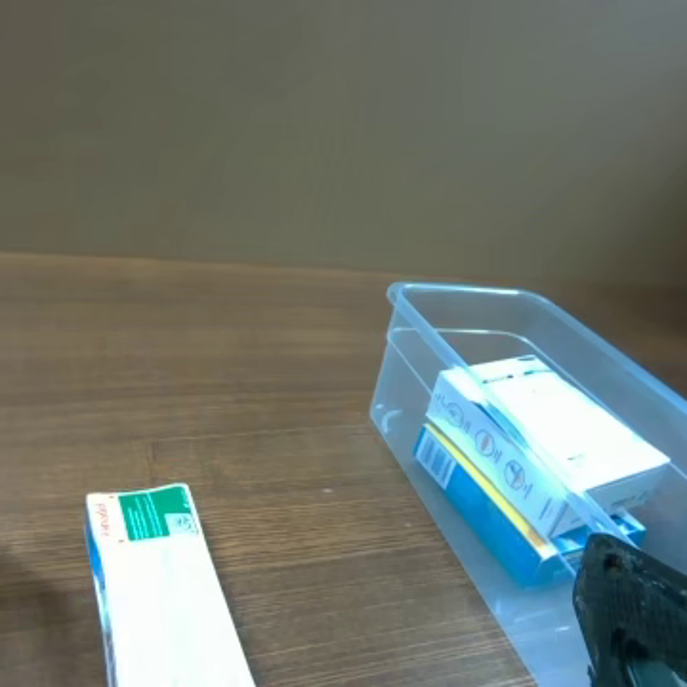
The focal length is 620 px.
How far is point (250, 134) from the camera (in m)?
0.573
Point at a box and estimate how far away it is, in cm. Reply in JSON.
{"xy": [502, 403], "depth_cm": 32.2}
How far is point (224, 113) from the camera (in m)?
0.556
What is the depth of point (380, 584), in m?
0.318
